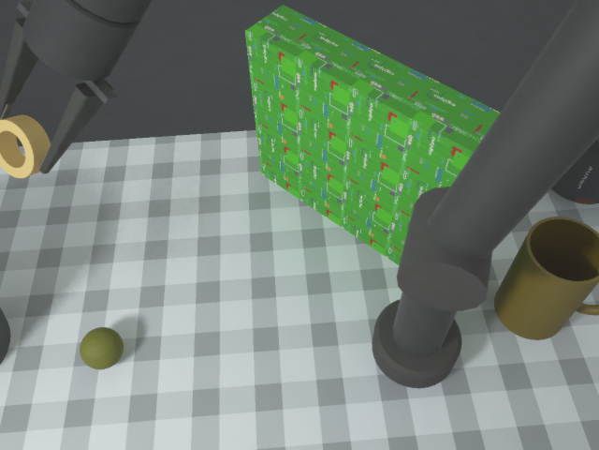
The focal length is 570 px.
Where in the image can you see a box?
(355, 127)

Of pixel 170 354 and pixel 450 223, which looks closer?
pixel 450 223

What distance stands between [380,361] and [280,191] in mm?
243

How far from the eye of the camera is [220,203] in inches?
26.36

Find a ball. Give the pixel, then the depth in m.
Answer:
(101, 348), 0.526 m

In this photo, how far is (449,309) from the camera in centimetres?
41.5

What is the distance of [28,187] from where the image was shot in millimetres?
690

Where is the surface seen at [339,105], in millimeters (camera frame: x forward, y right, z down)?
(507, 36, -107)

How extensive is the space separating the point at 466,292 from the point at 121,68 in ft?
5.26

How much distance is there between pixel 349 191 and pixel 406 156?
108mm

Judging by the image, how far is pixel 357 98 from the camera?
48.4 cm

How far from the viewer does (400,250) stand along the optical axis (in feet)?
1.95

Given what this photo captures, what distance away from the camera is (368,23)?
1.86 meters

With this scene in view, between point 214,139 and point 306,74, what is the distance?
251mm

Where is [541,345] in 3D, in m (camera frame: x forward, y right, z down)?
(0.558, 0.238, 0.118)

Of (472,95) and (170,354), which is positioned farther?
(472,95)

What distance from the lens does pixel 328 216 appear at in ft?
2.13

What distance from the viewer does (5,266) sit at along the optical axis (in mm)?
624

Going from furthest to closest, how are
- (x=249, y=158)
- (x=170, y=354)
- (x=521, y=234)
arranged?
(x=249, y=158), (x=521, y=234), (x=170, y=354)
